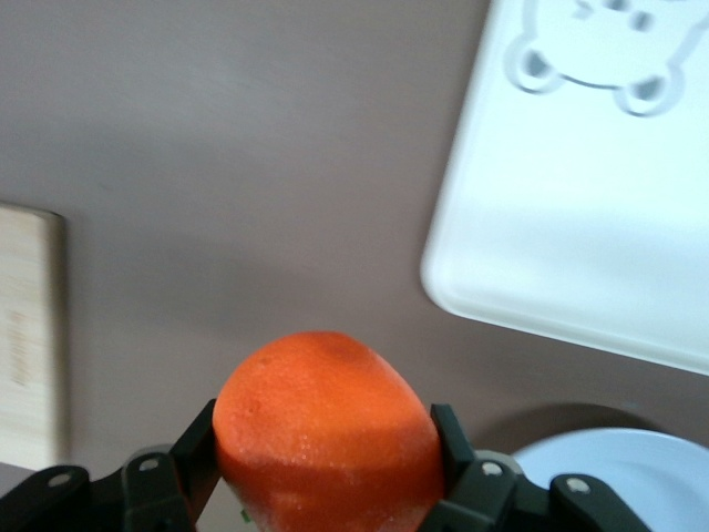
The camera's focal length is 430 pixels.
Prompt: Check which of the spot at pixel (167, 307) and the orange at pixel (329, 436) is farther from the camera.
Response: The spot at pixel (167, 307) is deeper.

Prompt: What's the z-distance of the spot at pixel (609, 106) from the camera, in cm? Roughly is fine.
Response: Approximately 27 centimeters.

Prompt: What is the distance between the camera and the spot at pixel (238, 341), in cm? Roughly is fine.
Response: The spot at pixel (238, 341) sits about 35 centimeters away.

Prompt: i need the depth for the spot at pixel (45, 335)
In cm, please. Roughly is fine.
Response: 35 centimeters or so.

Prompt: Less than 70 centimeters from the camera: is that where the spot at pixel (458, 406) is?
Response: Yes.

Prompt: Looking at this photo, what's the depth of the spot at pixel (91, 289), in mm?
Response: Its depth is about 348 millimeters.

